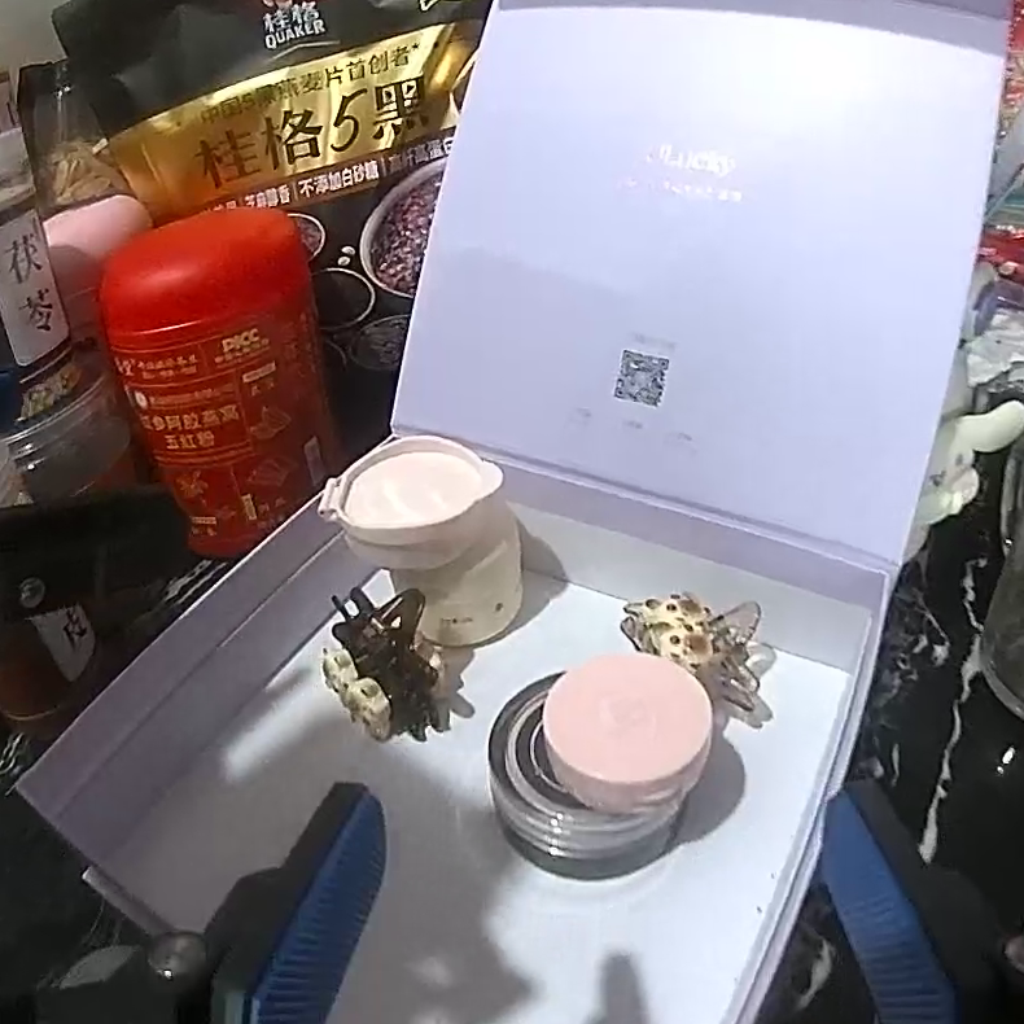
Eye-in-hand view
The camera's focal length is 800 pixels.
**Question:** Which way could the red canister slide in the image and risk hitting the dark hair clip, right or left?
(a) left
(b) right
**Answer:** (b) right

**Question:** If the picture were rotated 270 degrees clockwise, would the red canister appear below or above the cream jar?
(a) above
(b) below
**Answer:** (b) below

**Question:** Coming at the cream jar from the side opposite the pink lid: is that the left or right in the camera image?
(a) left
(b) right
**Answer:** (a) left

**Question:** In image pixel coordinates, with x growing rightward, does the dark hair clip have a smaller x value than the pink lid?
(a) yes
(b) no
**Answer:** (a) yes

